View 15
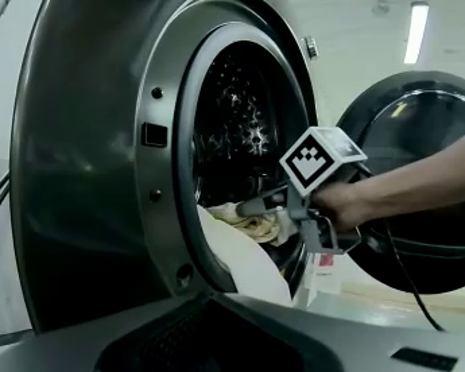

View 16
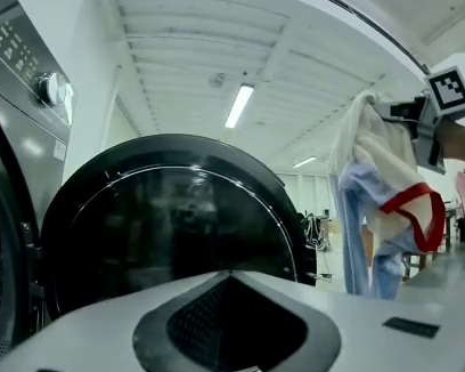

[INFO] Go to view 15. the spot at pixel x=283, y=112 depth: 46 cm
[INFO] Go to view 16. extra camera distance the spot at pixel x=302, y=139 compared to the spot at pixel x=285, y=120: 85 cm
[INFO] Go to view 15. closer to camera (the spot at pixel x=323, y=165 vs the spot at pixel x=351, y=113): the spot at pixel x=323, y=165
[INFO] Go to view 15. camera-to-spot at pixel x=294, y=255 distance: 40 cm
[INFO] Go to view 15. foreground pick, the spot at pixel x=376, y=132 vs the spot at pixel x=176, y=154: the spot at pixel x=176, y=154
